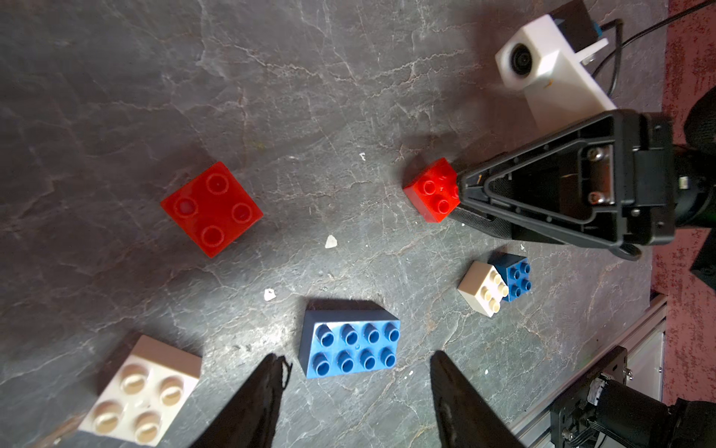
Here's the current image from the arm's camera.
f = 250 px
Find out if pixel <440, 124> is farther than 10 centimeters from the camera Yes.
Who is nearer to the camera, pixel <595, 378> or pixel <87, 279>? Depth-wise, of pixel <595, 378> and pixel <87, 279>, the nearer is pixel <87, 279>.
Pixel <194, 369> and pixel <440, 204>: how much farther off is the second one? From the viewpoint, pixel <440, 204> is farther than pixel <194, 369> by approximately 6 centimeters.
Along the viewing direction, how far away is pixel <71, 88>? Seen from the camera, pixel <71, 88> lies at a depth of 11 centimeters.
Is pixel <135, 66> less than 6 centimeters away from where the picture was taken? No.
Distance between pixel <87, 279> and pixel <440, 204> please Measured in 3D, the distance from pixel <87, 279> to pixel <440, 204> is 20 centimeters.
